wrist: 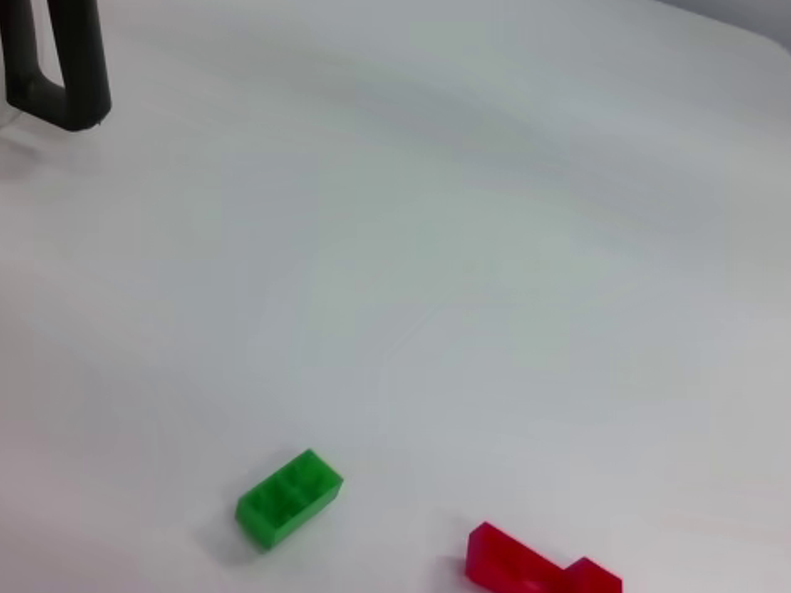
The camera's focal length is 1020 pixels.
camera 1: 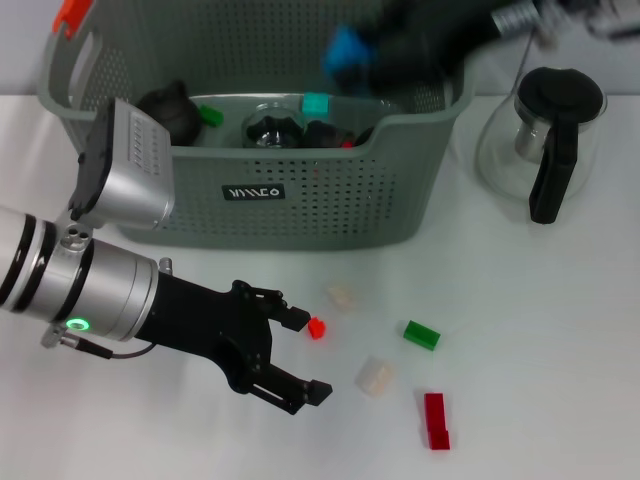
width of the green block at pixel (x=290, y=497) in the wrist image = 1.8 centimetres.
